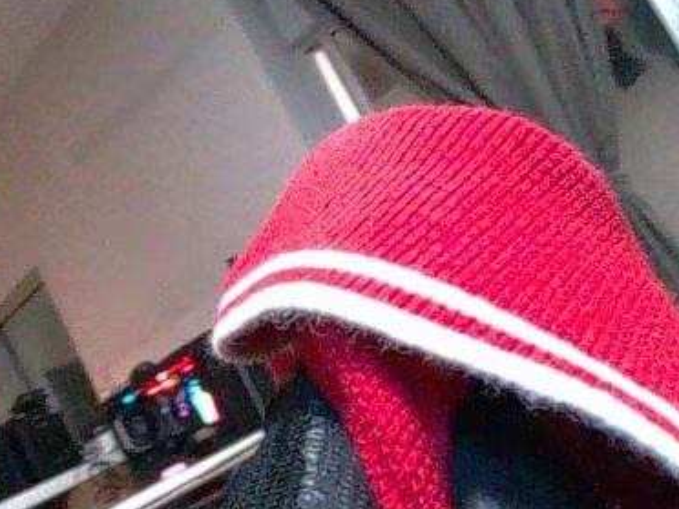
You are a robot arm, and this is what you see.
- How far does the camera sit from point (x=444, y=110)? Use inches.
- The camera is 3.4 inches from point (x=444, y=110).
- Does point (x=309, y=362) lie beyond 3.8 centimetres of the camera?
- yes
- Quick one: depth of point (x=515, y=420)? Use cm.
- Looks like 6.8 centimetres.
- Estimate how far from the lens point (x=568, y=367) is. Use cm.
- Around 5.8 centimetres.
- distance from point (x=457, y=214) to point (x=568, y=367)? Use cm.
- The distance is about 1.8 centimetres.
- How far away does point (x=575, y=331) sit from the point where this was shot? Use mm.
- Close to 64 millimetres.
